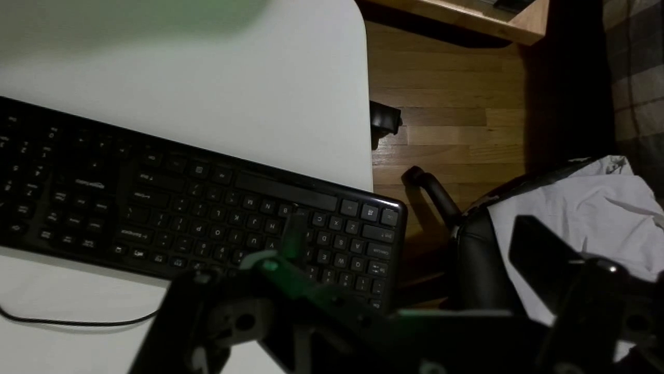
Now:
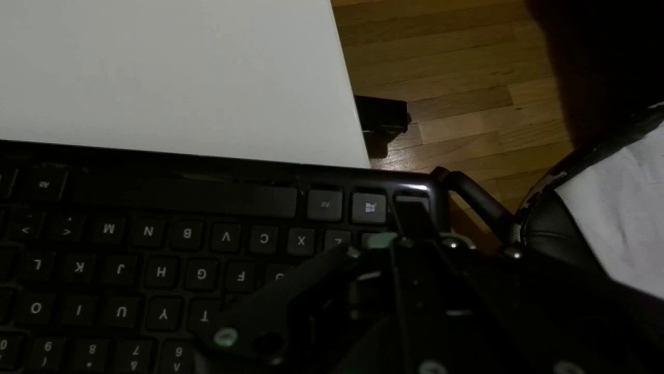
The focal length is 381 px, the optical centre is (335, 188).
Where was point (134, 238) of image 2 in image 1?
[261, 208]
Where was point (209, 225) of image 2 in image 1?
[294, 207]
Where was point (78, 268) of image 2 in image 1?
[235, 217]
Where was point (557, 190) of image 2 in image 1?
[488, 208]
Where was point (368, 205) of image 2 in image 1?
[369, 211]
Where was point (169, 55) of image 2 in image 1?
[282, 114]
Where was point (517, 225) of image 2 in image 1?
[457, 227]
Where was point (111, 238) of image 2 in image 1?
[251, 206]
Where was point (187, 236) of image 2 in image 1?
[284, 211]
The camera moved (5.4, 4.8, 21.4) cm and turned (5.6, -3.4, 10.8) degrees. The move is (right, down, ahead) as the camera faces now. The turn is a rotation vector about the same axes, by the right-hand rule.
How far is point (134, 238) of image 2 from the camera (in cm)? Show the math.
Same point in image 1: (261, 208)
Lens distortion: small
With the camera's turn undone = (261, 208) rotated by (-5.6, 3.4, -10.8) degrees = (292, 257)
Shift in x = 292 - 134 = 158 px
Pixels from centre = 292 - 335 = -43 px
Depth = (focal length × move right - pixels from centre × move ahead) / shift = (381 × 5.4 - (-43) × 21.4) / 158 = (2057.4 - (-920.2)) / 158 = 2977.6 / 158 = 18.8 cm
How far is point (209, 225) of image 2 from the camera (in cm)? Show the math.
Same point in image 1: (294, 207)
Lens distortion: small
With the camera's turn undone = (294, 207) rotated by (-5.6, 3.4, -10.8) degrees = (324, 250)
Shift in x = 324 - 209 = 115 px
Pixels from centre = 324 - 335 = -11 px
Depth = (focal length × move right - pixels from centre × move ahead) / shift = (381 × 5.4 - (-11) × 21.4) / 115 = (2057.4 - (-235.4)) / 115 = 2292.8 / 115 = 19.9 cm
